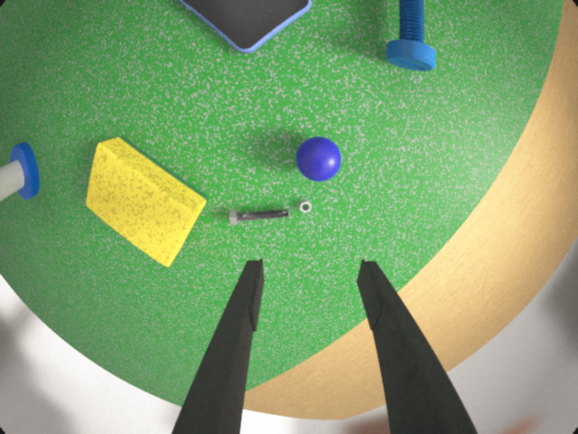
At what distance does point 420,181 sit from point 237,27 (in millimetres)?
202

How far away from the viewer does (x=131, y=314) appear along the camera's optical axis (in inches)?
11.23

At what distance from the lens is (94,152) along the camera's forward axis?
165 mm

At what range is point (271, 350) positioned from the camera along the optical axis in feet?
1.01

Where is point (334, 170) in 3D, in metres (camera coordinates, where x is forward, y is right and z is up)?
(0.149, 0.032, 0.032)

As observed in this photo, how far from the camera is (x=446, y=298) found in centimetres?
158.4

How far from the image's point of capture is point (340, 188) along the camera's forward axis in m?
0.19

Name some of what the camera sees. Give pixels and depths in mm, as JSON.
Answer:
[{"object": "ball", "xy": [318, 158], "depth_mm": 142}, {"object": "sponge", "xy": [143, 199], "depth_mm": 152}, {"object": "bolt", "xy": [256, 216], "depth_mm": 189}, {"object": "nut", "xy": [305, 209], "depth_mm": 193}]

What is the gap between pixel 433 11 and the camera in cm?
10.4

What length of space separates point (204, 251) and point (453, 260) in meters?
1.82

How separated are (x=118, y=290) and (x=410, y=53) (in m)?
0.44

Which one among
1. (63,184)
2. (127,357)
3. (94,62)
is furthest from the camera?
(127,357)

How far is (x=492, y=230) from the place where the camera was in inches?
49.27

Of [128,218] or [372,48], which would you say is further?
[128,218]

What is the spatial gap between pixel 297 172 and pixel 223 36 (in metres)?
0.13

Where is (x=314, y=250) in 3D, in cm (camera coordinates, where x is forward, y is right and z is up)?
(21.5, 2.5, -3.2)

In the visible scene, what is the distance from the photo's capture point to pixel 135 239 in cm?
17.0

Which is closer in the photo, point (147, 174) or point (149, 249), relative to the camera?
point (147, 174)
